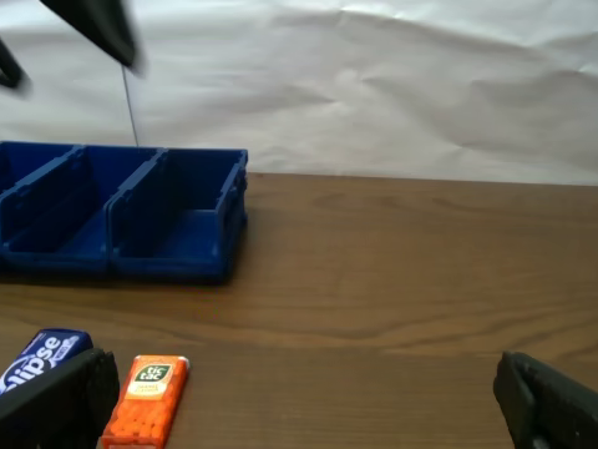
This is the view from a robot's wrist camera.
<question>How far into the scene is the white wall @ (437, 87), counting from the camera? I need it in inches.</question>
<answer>20.7</answer>
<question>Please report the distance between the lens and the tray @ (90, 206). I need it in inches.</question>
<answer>19.1</answer>
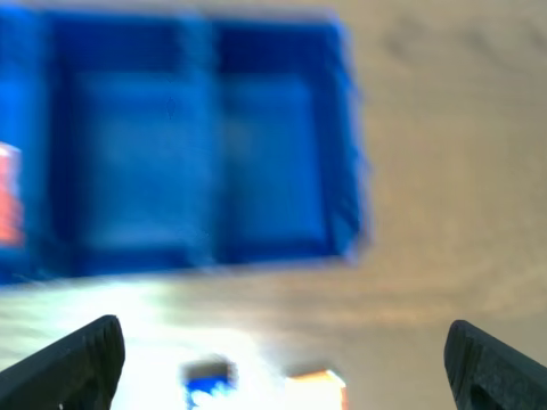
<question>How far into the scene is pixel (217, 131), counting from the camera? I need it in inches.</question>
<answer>11.9</answer>
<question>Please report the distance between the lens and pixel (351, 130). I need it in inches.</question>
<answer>9.6</answer>
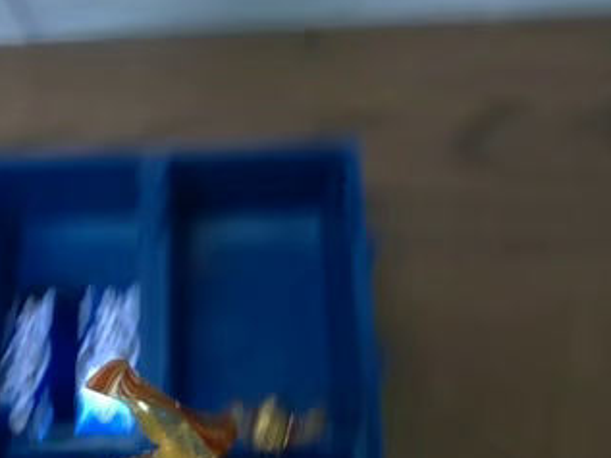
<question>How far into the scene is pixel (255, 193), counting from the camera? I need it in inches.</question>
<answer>13.8</answer>
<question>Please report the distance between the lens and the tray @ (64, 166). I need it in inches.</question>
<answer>11.7</answer>
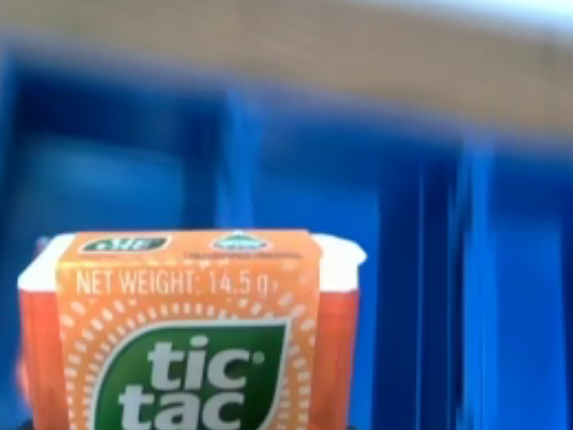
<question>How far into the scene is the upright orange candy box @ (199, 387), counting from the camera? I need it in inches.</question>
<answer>2.9</answer>
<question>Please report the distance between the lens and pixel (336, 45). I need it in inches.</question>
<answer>16.2</answer>
